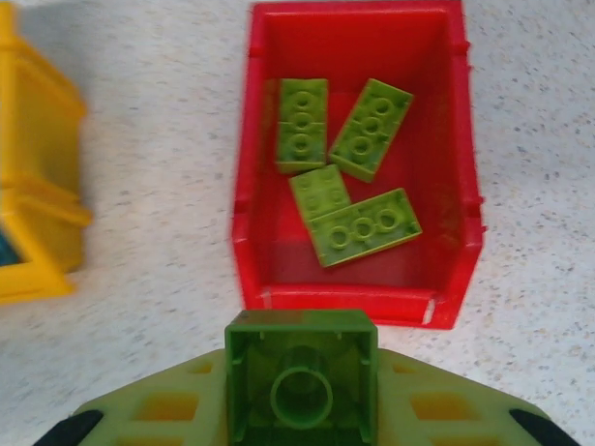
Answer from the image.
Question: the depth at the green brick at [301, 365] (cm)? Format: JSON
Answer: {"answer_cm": 7.7}

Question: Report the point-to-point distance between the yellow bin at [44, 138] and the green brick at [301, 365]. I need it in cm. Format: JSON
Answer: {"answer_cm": 25.0}

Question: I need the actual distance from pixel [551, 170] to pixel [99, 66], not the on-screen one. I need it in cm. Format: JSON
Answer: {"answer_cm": 35.5}

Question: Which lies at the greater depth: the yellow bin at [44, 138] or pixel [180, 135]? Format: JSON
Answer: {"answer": "pixel [180, 135]"}

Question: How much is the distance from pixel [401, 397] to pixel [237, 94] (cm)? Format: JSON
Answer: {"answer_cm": 27.0}

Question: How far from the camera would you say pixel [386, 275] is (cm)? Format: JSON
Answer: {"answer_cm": 24.9}

